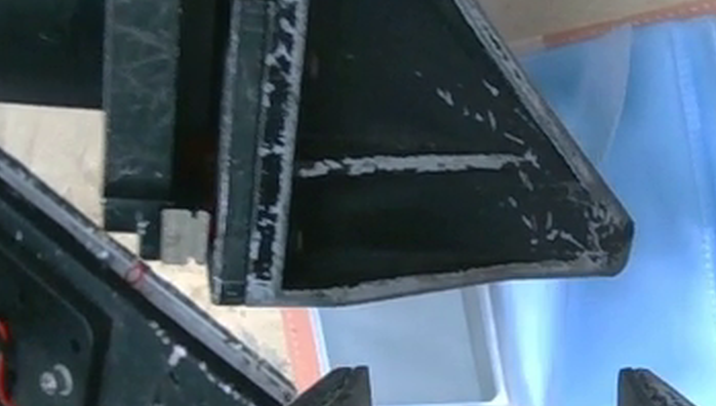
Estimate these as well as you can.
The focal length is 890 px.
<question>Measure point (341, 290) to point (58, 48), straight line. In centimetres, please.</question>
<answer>Best guess: 5.9 centimeters.</answer>
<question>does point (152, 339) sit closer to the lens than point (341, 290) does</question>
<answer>Nope.</answer>
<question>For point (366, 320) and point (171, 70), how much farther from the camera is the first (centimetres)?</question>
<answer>13.6 centimeters farther.</answer>
